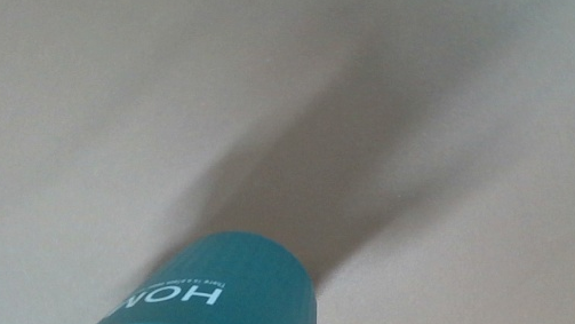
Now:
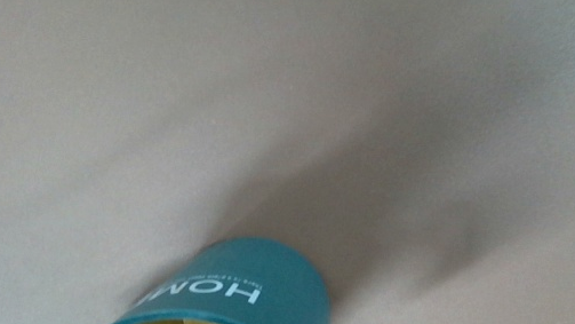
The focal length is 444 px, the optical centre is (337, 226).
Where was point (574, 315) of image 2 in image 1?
[562, 228]
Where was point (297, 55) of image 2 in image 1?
[267, 30]
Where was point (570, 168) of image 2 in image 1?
[536, 91]
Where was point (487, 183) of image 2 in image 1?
[461, 119]
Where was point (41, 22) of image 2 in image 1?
[30, 41]
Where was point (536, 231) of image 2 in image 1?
[514, 156]
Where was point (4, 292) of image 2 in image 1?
[43, 295]
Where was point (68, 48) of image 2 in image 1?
[58, 62]
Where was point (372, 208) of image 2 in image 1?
[360, 161]
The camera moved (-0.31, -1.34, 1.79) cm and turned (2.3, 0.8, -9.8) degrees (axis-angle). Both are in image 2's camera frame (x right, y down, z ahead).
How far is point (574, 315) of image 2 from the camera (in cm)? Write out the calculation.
In image 1: (562, 228)
Lens distortion: small
With the camera's turn undone = (562, 228) rotated by (-2.3, -0.8, 9.8) degrees = (550, 283)
Disparity in y = 283 - 315 = -32 px
Pixels from centre = 283 - 226 = 57 px
Depth = (focal length * move down - pixels from centre * move ahead) / disparity = (444 * (-1.34) - 57 * 1.79) / (-32) = (-594.96 - 102.03) / (-32) = -696.99 / (-32) = 21.8 cm
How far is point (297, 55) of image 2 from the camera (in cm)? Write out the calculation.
In image 1: (267, 30)
Lens distortion: small
With the camera's turn undone = (267, 30) rotated by (-2.3, -0.8, 9.8) degrees = (294, 41)
Disparity in y = 41 - 55 = -14 px
Pixels from centre = 41 - 226 = -185 px
Depth = (focal length * move down - pixels from centre * move ahead) / disparity = (444 * (-1.34) - (-185) * 1.79) / (-14) = (-594.96 - (-331.15)) / (-14) = -263.81 / (-14) = 18.8 cm
